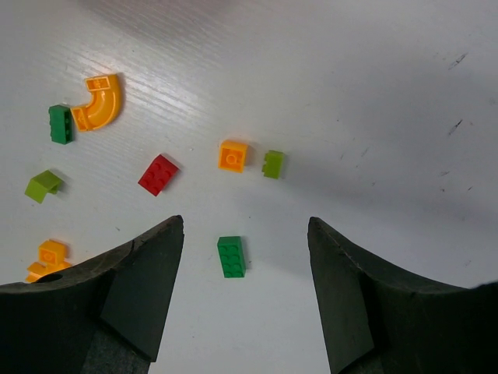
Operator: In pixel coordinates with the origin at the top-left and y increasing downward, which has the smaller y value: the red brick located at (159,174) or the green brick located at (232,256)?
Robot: the red brick
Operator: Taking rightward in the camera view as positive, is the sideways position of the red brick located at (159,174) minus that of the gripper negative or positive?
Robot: negative
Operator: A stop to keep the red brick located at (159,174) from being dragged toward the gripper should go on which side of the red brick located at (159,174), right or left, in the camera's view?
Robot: right
